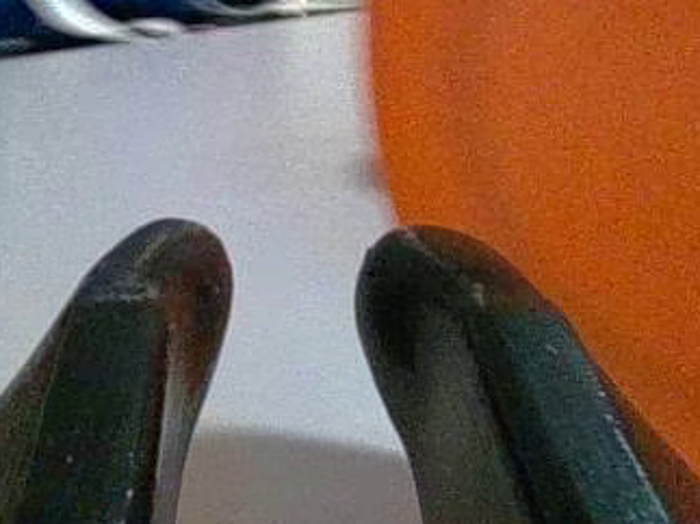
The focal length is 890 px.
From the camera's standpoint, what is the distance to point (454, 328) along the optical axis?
7.8cm

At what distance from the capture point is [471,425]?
2.91 inches

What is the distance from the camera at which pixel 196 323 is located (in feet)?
0.287

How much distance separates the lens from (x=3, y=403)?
70 mm

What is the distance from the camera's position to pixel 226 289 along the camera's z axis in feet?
0.351

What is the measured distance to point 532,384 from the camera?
0.231 ft

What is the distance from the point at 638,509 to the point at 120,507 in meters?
0.035

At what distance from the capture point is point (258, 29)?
2.605 feet

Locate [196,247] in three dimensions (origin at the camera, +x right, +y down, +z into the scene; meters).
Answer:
(-0.017, -0.002, 0.095)

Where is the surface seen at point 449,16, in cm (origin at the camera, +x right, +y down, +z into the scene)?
(2.4, -5.9, 21.2)

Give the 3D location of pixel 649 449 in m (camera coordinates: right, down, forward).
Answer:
(0.021, 0.013, 0.068)

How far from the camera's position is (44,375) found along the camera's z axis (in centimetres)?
6.9

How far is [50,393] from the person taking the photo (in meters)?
0.066
